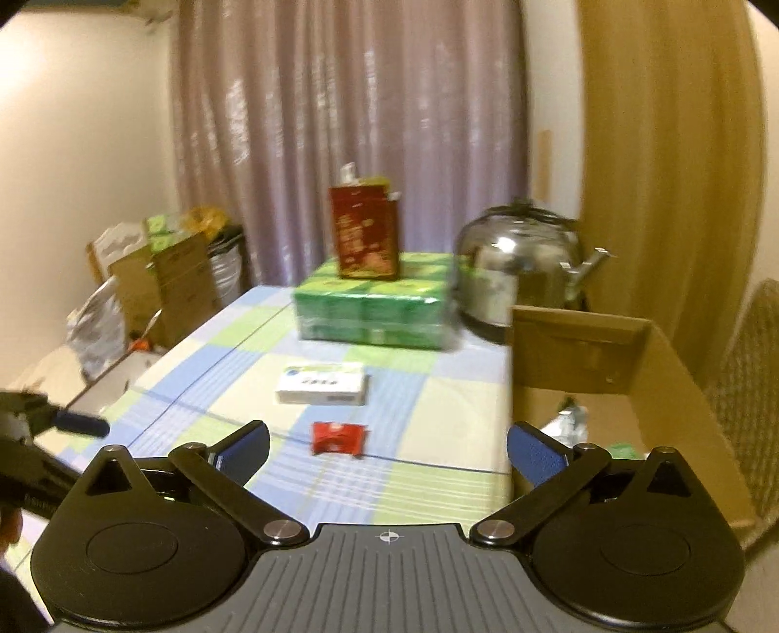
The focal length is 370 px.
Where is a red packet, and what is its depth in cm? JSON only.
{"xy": [337, 437], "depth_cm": 41.4}
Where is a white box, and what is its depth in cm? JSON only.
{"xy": [322, 390], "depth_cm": 48.7}
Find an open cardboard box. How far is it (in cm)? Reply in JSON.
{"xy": [682, 390], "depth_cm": 29.9}
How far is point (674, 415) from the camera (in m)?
0.309
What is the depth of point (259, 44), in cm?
122.4
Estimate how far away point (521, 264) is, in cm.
56.7
